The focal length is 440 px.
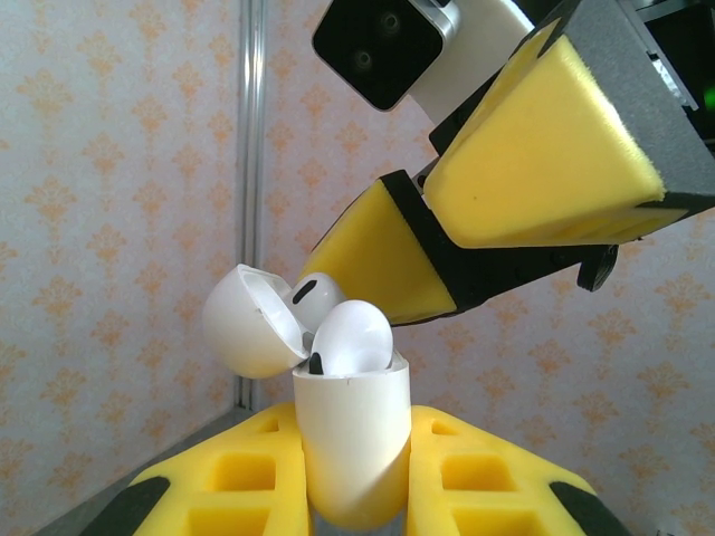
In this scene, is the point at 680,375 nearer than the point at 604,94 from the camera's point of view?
No

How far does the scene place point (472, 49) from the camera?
16.3 cm

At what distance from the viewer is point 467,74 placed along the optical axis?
0.170 meters

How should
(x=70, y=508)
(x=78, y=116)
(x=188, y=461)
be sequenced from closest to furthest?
1. (x=188, y=461)
2. (x=78, y=116)
3. (x=70, y=508)

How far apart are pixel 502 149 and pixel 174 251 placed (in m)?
0.706

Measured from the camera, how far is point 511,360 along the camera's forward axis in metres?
0.675

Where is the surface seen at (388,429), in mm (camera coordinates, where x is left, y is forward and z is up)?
(-6, 73, -27)

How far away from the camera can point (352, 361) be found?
0.076m

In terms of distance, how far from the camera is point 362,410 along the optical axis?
0.072m

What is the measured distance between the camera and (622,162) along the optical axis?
0.262ft

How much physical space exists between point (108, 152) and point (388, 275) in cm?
57.5

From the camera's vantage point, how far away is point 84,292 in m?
0.586

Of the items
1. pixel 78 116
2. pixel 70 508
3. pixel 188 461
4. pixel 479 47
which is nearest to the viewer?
pixel 188 461

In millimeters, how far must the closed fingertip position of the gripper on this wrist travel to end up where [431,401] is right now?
688

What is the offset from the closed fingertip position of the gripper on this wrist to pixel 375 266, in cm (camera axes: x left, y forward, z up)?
(-0.7, 5.8, 3.6)

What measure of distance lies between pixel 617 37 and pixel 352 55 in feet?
0.313

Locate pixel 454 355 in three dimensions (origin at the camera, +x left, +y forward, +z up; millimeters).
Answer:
(-166, 713, -141)

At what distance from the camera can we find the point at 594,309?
615 mm

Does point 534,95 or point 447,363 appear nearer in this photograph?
point 534,95

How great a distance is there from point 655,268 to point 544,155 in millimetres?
615

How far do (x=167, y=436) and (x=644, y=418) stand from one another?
0.744m

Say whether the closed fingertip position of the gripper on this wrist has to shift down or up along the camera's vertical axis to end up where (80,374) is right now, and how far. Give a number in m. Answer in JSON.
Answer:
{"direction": "down", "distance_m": 0.110}

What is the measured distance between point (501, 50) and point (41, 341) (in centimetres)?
61.3

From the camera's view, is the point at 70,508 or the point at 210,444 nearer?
the point at 210,444

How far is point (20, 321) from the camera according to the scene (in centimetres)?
52.1

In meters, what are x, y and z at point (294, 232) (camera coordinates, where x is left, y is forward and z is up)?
(0.107, 0.816, 0.067)

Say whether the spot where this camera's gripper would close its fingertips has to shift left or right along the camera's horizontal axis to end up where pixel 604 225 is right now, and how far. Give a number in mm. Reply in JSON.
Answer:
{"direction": "right", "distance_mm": 51}
